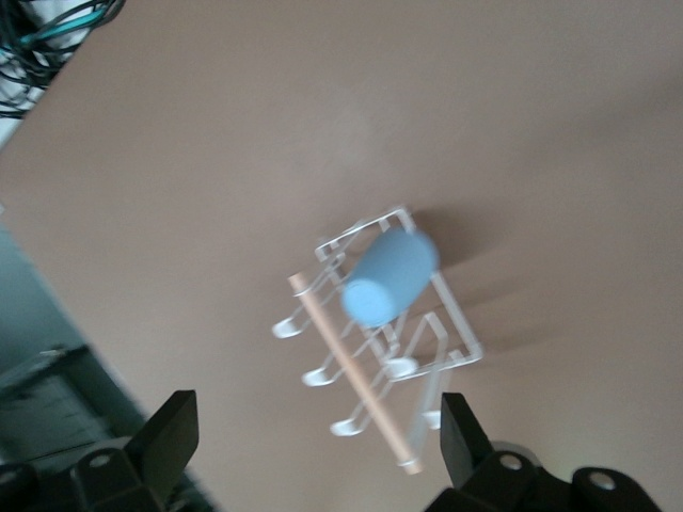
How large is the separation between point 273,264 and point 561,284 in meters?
0.38

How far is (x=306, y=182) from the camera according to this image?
0.54m

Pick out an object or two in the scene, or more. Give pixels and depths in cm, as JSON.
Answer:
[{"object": "wooden rod", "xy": [352, 371], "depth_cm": 40.9}, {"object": "bare brown counter", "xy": [215, 160], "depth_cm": 57.6}, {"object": "holder", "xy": [374, 336], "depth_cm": 59.9}, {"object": "cup", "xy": [390, 280], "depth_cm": 38.2}]

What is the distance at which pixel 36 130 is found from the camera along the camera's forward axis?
0.67 meters

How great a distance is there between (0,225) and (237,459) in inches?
26.15

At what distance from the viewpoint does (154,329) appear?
773 mm

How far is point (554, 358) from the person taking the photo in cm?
51.9

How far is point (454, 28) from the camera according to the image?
1.355 ft

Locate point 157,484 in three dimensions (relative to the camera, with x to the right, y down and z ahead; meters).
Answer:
(-0.056, 0.067, 0.122)

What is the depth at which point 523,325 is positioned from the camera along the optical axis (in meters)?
0.52

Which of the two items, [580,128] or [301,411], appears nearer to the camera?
[580,128]

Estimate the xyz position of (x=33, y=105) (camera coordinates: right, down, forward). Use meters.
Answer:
(-0.497, -0.248, 0.654)

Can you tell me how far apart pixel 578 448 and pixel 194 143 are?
677 mm

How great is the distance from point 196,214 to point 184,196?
32 mm

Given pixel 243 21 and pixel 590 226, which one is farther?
pixel 243 21

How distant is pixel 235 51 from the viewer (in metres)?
0.50

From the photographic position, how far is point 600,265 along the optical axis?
45.5 cm

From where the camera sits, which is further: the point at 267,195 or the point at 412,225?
the point at 267,195
